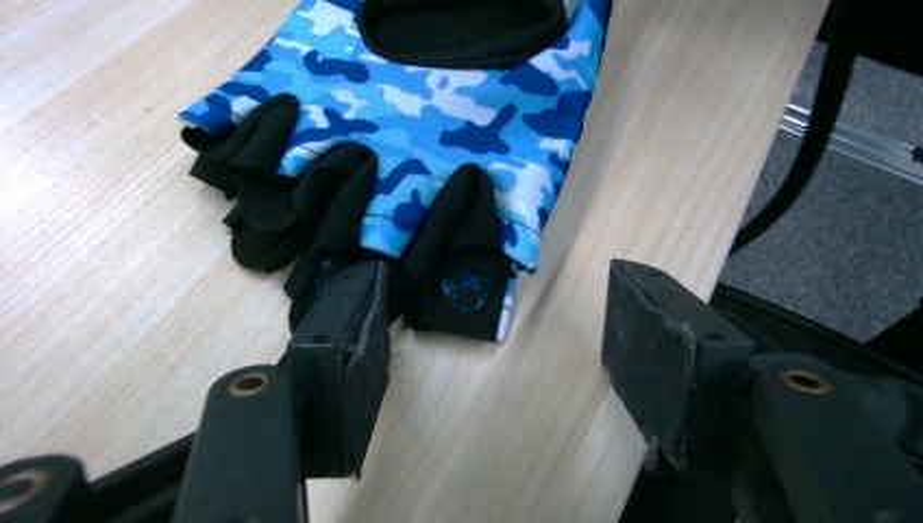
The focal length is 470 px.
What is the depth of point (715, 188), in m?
0.137
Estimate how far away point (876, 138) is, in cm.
97.1
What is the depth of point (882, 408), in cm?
19.8
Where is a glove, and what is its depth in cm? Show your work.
Location: (449, 83)
Edge pixels: (238, 74), (563, 180)
Apparent span = √((563 − 238)² + (180 − 74)²) = 342 px
Real span ≈ 8.4 cm
Depth = focal length × real span ÷ apparent span = 470 × 8.4 ÷ 342 = 11.5 cm
